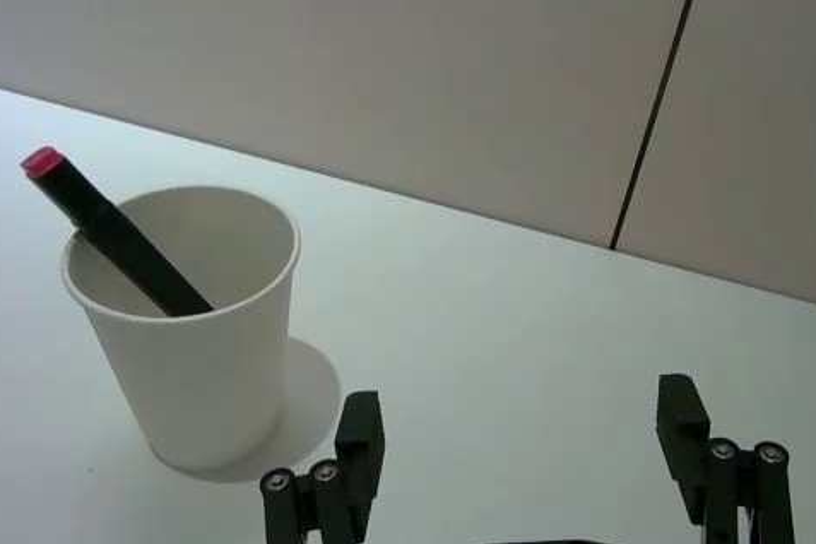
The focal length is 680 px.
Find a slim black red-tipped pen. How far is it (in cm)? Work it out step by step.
Pixel: (120, 243)
Endpoints: (101, 252), (131, 222)
Apparent size = sqrt((131 - 101)^2 + (252 - 222)^2) = 42 px
True size: about 1.7 cm
Depth = focal length * true size / apparent size = 680 * 1.7 / 42 = 27.5 cm
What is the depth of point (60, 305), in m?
0.387
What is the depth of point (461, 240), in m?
0.490
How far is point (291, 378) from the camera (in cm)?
37.1
